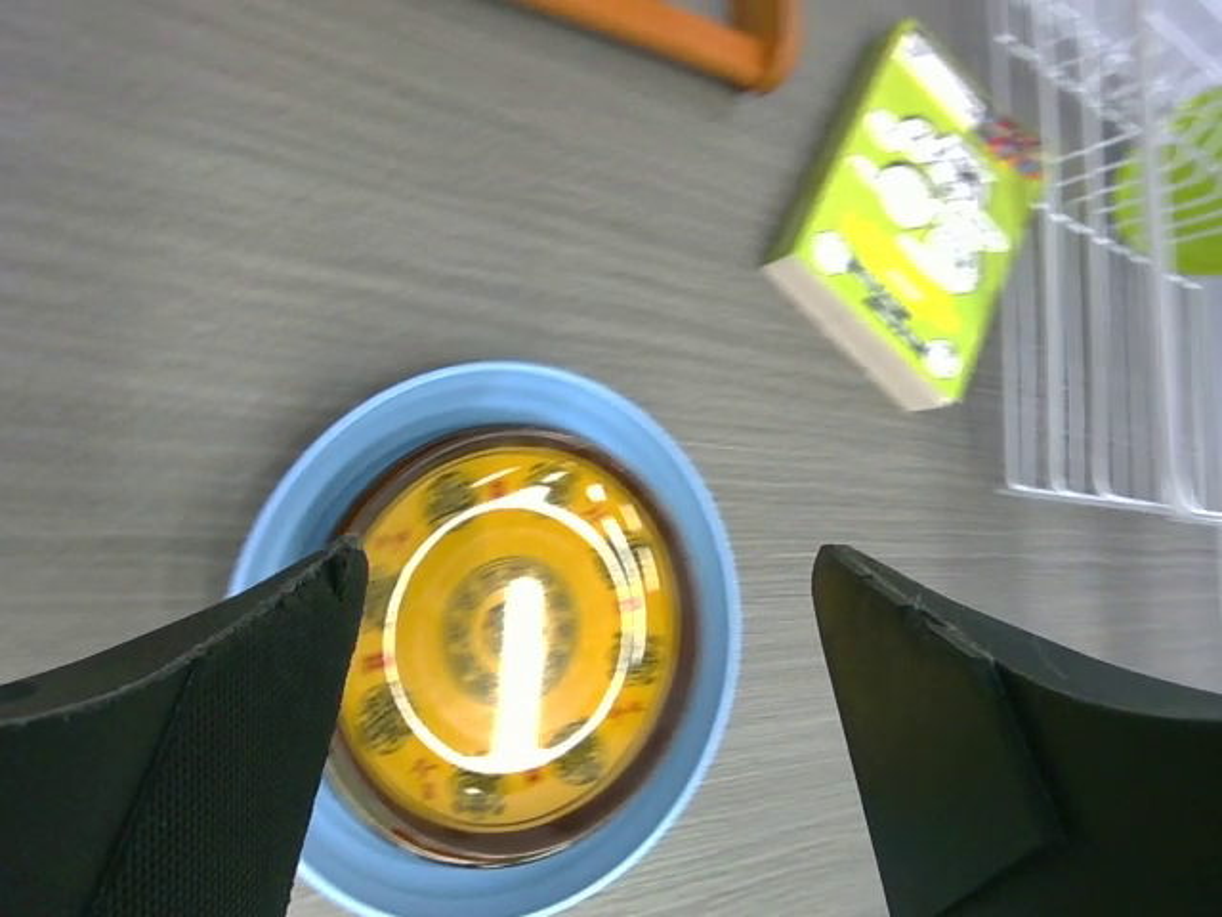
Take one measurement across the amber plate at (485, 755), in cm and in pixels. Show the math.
Actual size ≈ 15.3 cm
Opposite edges: (507, 864), (521, 428)
Size in pixels = sqrt((521 - 507)^2 + (864 - 428)^2) = 436 px
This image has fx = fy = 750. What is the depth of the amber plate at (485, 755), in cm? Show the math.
Depth = focal length * actual size / size in pixels = 750 * 15.3 / 436 = 26.3 cm
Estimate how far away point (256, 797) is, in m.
0.101
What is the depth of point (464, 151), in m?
0.308
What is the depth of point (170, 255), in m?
0.249
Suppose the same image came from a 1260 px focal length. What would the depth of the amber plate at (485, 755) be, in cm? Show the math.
Depth = focal length * actual size / size in pixels = 1260 * 15.3 / 436 = 44.2 cm
